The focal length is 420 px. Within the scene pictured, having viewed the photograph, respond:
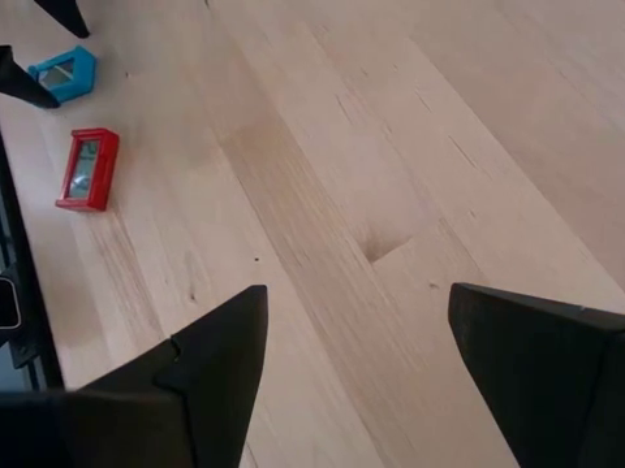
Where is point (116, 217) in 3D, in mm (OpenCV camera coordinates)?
(-146, -12, 320)

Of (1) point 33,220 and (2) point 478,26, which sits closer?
(2) point 478,26

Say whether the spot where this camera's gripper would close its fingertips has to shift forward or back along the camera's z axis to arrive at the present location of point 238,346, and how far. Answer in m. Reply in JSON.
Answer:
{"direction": "back", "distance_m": 0.027}

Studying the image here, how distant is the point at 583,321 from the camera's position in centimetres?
6.9

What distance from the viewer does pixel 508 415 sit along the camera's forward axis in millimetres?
80

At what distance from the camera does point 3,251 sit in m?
0.358

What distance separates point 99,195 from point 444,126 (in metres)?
0.250

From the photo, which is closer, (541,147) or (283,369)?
(541,147)

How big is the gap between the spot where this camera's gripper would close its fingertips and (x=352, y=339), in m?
0.131

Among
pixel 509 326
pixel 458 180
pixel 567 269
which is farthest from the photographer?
pixel 458 180

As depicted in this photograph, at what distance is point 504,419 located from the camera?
82 millimetres

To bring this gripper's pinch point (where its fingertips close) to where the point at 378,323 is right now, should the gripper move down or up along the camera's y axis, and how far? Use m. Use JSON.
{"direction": "down", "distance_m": 0.030}

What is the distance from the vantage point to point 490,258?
21.4 centimetres

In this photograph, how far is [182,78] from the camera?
1.066 feet

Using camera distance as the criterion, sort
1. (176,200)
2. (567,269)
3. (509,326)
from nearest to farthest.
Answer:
(509,326)
(567,269)
(176,200)

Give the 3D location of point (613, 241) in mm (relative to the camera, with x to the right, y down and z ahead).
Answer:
(143, 3, 195)

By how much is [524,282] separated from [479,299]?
0.137 meters

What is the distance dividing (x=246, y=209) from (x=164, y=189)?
2.86 inches

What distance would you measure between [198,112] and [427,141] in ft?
0.554

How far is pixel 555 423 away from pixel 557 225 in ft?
0.543

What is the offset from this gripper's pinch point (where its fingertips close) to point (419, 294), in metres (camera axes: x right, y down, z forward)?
(0.043, 0.014, 0.115)

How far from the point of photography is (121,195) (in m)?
0.323

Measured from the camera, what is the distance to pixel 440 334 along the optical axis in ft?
0.709

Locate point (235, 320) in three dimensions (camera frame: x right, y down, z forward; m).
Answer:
(-0.015, 0.017, 0.083)

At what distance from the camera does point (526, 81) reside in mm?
226

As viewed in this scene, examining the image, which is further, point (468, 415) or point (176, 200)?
point (176, 200)

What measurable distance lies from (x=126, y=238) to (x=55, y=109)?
15.8 cm
